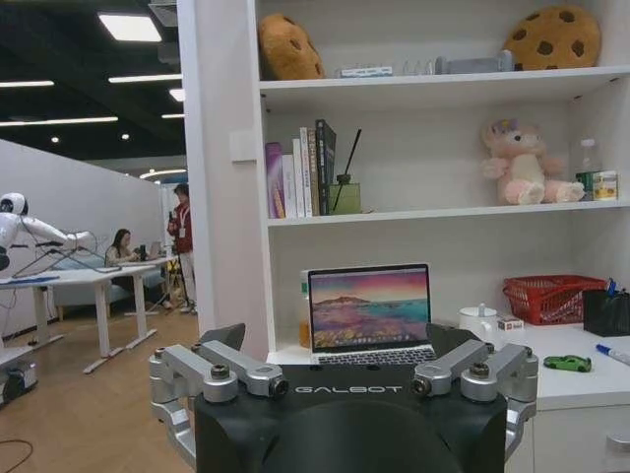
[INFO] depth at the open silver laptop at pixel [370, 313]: 95.5 cm
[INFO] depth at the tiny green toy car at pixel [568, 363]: 78.8 cm
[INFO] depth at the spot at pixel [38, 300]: 370.1 cm
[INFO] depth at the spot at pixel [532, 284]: 125.2 cm
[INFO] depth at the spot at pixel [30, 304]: 420.7 cm
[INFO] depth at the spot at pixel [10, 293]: 394.3 cm
